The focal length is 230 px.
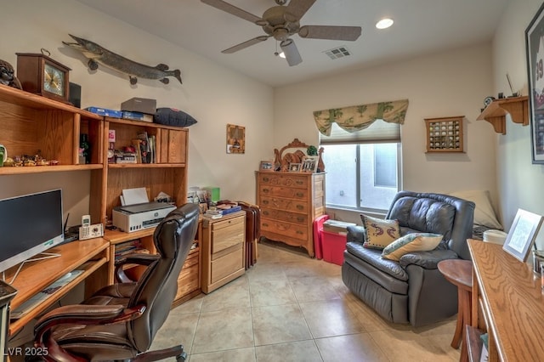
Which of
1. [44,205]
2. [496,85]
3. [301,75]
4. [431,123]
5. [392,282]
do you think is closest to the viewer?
[44,205]

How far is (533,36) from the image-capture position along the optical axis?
1.43 meters

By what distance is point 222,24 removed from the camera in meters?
2.34

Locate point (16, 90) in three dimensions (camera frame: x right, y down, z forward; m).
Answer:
(-1.30, -0.46, 1.18)

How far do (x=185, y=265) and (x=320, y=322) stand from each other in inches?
55.0

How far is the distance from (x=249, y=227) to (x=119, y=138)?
171 cm

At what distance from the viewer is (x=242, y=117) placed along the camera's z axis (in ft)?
12.2

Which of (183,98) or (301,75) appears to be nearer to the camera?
(183,98)

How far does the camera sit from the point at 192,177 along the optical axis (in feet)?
9.84

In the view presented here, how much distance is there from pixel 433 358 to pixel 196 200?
2582mm

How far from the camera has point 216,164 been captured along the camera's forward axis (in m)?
3.31

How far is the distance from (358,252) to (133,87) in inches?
112

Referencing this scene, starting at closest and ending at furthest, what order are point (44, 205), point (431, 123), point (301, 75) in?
1. point (44, 205)
2. point (431, 123)
3. point (301, 75)

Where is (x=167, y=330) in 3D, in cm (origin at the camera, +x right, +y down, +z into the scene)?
(-86, 123, 191)

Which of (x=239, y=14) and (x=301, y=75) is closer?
(x=239, y=14)

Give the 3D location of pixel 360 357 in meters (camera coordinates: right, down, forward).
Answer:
(0.63, 1.26, 1.65)

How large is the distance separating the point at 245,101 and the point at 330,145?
5.17 ft

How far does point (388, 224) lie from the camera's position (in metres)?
2.46

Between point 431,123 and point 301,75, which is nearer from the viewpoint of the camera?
point 431,123

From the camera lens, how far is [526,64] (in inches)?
61.6

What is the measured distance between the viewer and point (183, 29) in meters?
2.44

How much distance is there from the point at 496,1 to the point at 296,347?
3.33 m

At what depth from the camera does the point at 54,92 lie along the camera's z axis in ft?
5.03
